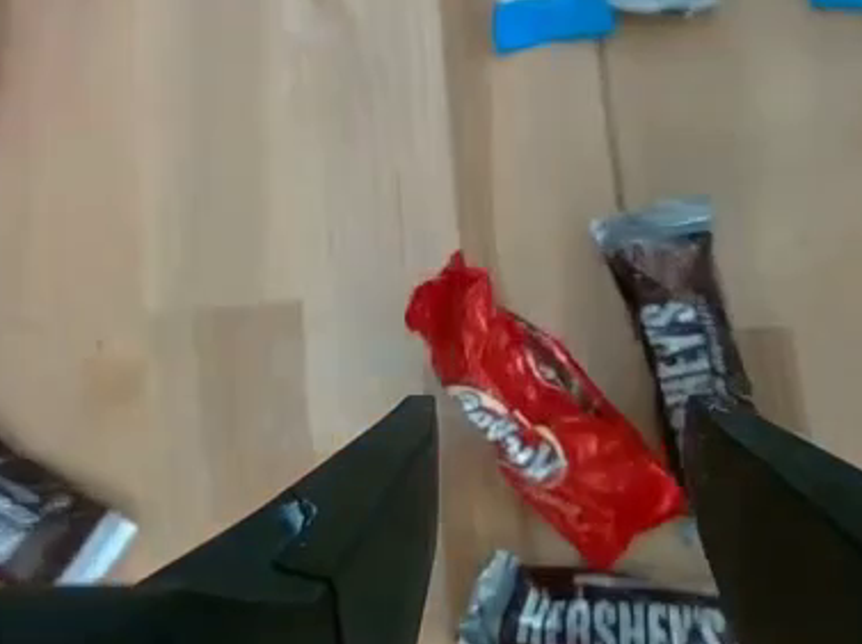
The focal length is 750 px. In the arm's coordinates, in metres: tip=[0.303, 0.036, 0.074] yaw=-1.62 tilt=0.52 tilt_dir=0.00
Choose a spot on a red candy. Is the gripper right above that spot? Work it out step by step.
Red candy: at (577, 464)
Spot straight below the gripper: (566, 434)
Error right in the image ≈ 0.003 m
Error up in the image ≈ -0.007 m
Image right, in the arm's axes = (cos(yaw), sin(yaw)) = (cos(-1.62), sin(-1.62)) = (-0.049, -0.999)
Image up, in the arm's axes = (-sin(yaw), cos(yaw)) = (0.999, -0.049)
Move = error right × image right + error up × image up = 0.003 × (-0.049, -0.999) + (-0.007) × (0.999, -0.049) = (-0.007, -0.003) m
New position = tip + move = (0.303, 0.036) + (-0.007, -0.003) = (0.296, 0.033) m
Distance to move = √((-0.007)² + (-0.003)²) = 0.008 m
Lined up (within 0.02 m)? 0.008 < 0.02, so yes
